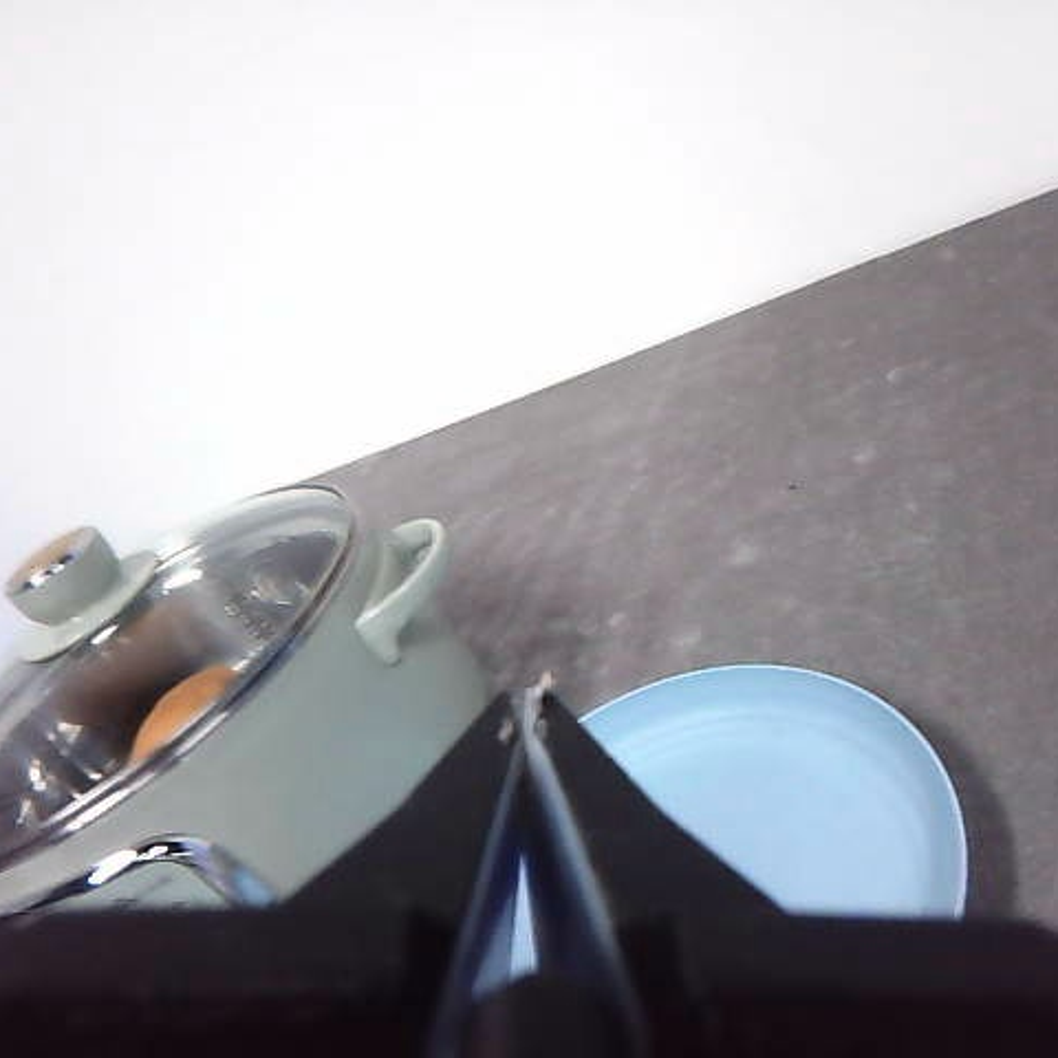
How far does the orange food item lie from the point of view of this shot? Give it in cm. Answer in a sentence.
The distance from the camera to the orange food item is 45.4cm.
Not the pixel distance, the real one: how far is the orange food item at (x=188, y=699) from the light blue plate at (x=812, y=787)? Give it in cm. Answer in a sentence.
A straight line from the orange food item at (x=188, y=699) to the light blue plate at (x=812, y=787) would be 27.3cm long.
